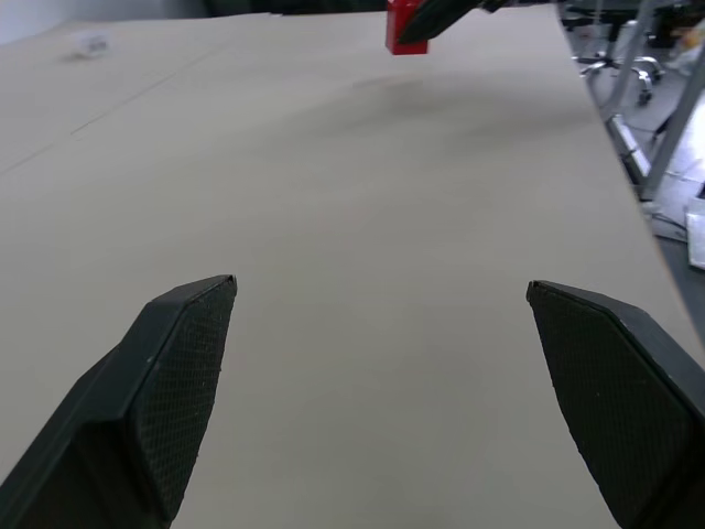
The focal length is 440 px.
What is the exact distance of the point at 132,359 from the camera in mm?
63

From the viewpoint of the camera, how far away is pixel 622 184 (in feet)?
0.820

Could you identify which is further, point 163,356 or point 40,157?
point 40,157

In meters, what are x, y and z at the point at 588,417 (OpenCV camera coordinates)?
(0.042, 0.027, 0.076)

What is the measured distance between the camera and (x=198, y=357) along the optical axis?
0.253 feet

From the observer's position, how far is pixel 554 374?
0.090 meters

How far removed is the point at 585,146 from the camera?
289mm

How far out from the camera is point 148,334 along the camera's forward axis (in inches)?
2.66

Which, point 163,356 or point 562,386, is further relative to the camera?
point 562,386

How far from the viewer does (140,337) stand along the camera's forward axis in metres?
0.067

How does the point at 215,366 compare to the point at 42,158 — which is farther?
the point at 42,158

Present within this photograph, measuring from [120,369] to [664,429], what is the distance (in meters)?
0.077

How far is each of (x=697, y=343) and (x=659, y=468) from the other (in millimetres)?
120

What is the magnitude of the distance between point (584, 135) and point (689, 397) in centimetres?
29.2

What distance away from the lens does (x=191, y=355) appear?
74mm

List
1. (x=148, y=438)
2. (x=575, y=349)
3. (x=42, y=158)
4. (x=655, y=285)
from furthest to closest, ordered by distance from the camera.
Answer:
(x=42, y=158), (x=655, y=285), (x=575, y=349), (x=148, y=438)

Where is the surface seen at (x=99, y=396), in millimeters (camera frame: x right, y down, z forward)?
(-34, 18, 58)

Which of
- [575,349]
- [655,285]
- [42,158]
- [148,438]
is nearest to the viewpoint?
[148,438]

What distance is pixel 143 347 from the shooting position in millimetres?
65

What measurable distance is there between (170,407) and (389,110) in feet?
1.104

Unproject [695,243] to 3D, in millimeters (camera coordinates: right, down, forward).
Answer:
(972, -66, 1213)
